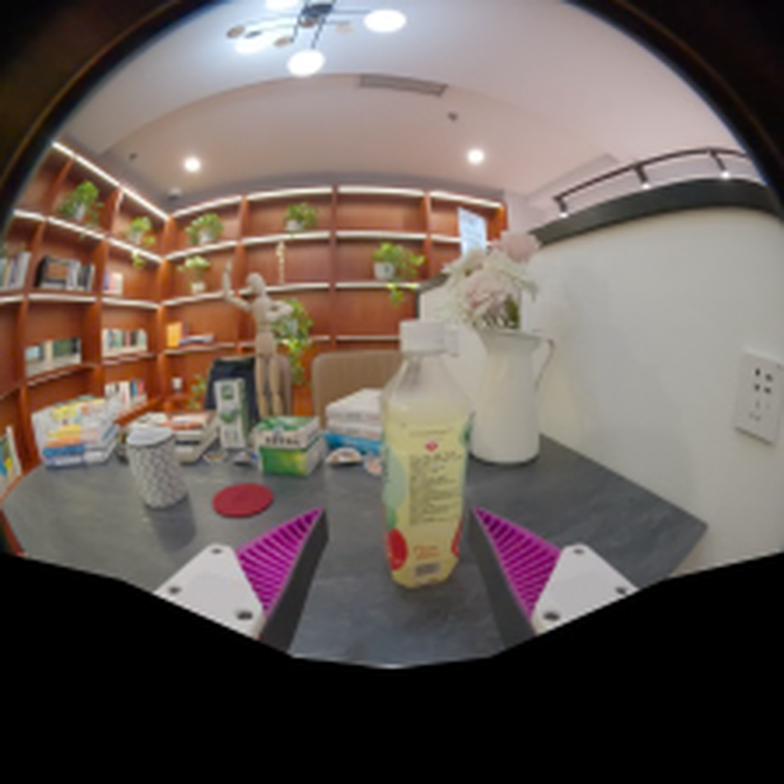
toward the bottle at column 425, row 418, the camera-relative depth direction for the red disc at column 239, row 498: closer
The horizontal direction the red disc at column 239, row 498 must move in the image to reach the bottle at column 425, row 418 is right.
